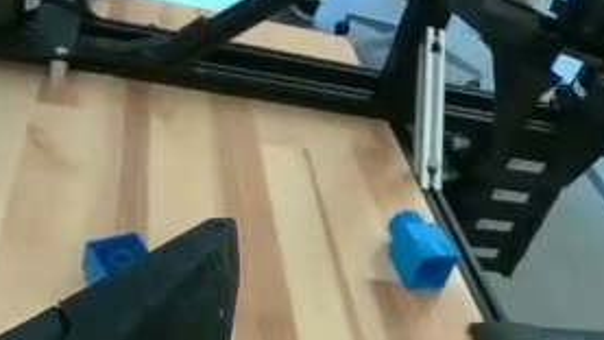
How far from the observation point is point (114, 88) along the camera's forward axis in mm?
618

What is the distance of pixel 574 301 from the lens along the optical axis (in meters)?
2.016

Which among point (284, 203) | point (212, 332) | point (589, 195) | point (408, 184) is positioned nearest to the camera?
point (212, 332)

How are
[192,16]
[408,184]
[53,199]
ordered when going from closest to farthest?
[53,199] → [408,184] → [192,16]

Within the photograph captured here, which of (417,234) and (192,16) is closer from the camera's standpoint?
(417,234)

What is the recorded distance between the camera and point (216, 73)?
652 mm

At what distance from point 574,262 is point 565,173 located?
60.83 inches

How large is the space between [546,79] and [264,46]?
0.410 metres

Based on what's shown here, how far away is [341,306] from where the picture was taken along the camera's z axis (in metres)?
0.473

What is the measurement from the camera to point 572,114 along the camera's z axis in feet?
2.499

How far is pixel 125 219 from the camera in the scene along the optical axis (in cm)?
49.0

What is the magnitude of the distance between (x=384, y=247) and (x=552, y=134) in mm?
311

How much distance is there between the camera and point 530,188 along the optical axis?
77.4 cm

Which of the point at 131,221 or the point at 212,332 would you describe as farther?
the point at 131,221

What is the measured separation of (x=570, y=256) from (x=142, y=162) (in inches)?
76.98

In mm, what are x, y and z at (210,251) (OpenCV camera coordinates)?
(-11, 10, 94)

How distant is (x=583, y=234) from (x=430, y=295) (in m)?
2.040

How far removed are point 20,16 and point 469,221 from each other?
1.624 feet

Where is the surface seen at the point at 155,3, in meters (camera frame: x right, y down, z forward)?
(-0.155, -0.180, 0.771)

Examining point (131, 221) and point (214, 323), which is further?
point (131, 221)

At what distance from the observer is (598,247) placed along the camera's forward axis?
229.0 cm

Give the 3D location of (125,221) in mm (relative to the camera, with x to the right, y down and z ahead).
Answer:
(-116, 33, 488)

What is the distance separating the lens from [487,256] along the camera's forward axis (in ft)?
2.682
